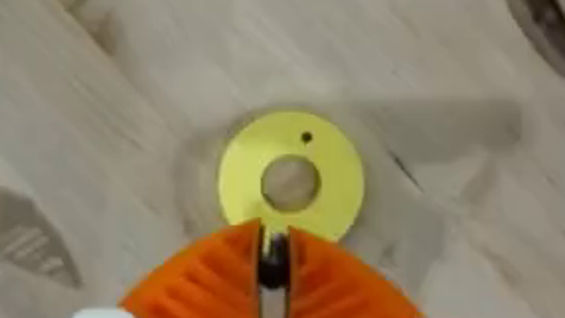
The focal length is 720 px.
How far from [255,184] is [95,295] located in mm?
126

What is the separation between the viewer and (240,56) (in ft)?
1.481

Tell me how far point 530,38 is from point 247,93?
0.580 ft

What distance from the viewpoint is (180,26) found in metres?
0.449

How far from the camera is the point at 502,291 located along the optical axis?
46.4 centimetres

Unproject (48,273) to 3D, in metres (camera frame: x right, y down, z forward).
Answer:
(-0.149, 0.073, 0.451)

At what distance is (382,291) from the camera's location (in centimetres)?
16.8

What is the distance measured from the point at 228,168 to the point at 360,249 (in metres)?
0.100

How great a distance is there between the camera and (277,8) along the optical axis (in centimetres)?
45.1

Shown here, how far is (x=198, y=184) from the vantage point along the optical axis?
453 millimetres

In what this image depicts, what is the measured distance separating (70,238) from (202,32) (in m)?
0.154

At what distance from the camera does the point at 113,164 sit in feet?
1.478

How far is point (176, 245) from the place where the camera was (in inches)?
17.88

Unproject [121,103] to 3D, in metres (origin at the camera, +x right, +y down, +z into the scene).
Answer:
(-0.101, -0.034, 0.450)
